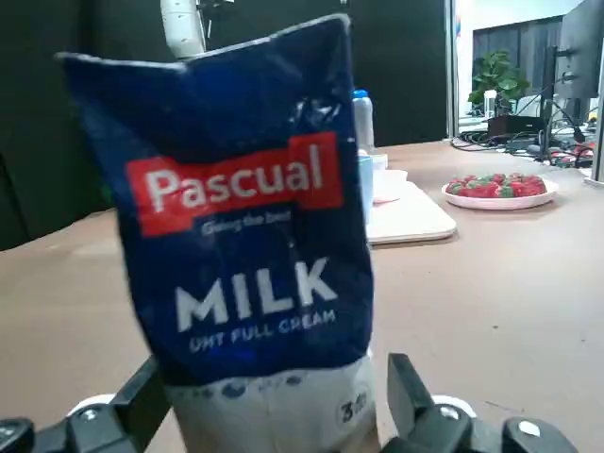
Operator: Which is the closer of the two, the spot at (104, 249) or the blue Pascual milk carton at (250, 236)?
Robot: The blue Pascual milk carton at (250, 236).
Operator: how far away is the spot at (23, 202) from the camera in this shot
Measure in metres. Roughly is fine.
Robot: 0.81 metres.
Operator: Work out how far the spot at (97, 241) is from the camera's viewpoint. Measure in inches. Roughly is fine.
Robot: 28 inches.
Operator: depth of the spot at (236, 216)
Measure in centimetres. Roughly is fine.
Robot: 10 centimetres.
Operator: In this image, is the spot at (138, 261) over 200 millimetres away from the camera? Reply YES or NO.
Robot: NO.
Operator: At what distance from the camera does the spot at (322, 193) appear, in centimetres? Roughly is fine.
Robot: 10 centimetres.
